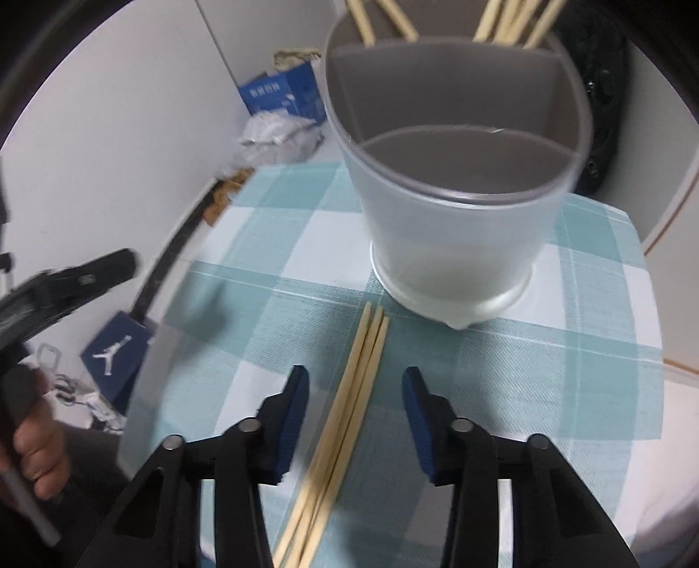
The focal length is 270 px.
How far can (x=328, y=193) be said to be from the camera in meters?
0.241

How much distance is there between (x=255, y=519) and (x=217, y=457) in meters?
0.024

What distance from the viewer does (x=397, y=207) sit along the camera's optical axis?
0.307ft

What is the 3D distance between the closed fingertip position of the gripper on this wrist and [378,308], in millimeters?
57

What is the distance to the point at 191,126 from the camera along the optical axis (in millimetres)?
768

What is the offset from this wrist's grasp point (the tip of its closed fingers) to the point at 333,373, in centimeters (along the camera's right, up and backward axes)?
(-1.5, -0.6, -3.1)

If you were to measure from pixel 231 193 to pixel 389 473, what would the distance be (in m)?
0.997

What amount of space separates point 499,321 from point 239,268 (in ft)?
0.680

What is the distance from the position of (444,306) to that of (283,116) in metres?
1.218

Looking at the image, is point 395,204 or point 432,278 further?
point 432,278

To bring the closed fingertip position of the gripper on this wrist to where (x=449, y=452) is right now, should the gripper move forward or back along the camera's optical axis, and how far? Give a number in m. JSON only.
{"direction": "back", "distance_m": 0.061}

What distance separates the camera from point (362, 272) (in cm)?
19.2

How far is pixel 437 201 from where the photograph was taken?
0.262ft

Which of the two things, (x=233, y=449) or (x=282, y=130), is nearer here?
(x=233, y=449)

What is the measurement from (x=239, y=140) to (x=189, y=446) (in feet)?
4.434

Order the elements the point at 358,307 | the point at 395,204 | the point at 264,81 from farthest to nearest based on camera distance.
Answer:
the point at 264,81 > the point at 358,307 > the point at 395,204

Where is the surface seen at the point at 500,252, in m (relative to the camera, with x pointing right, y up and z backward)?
(0.058, 0.020, -0.097)

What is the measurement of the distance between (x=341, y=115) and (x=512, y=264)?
0.096 meters

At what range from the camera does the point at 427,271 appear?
12.3 cm

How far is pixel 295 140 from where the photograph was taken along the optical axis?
93.9 cm

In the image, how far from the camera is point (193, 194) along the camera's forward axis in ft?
3.011

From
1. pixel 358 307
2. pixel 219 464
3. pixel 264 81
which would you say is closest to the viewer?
pixel 219 464

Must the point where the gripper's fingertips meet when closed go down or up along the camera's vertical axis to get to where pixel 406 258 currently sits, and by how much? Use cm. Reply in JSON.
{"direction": "up", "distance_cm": 5.7}

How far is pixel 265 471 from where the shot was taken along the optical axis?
0.062 meters

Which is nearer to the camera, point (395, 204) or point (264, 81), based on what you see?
point (395, 204)

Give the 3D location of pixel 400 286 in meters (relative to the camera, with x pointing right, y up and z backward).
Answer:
(0.026, 0.010, -0.158)

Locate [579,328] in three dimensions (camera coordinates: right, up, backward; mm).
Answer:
(150, -17, -137)
